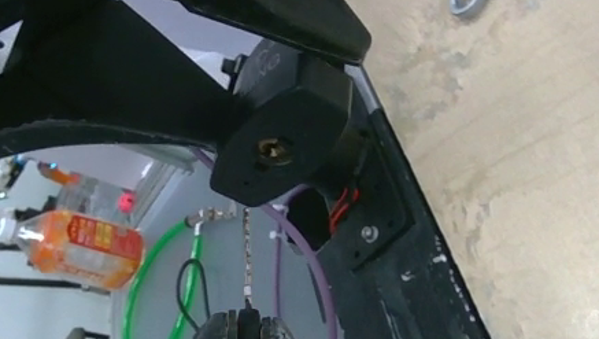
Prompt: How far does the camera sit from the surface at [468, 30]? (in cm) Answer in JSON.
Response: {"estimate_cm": 48.3}

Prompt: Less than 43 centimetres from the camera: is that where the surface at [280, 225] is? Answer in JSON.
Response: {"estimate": false}

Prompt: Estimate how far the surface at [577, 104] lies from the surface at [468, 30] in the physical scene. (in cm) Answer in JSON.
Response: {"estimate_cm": 12.9}

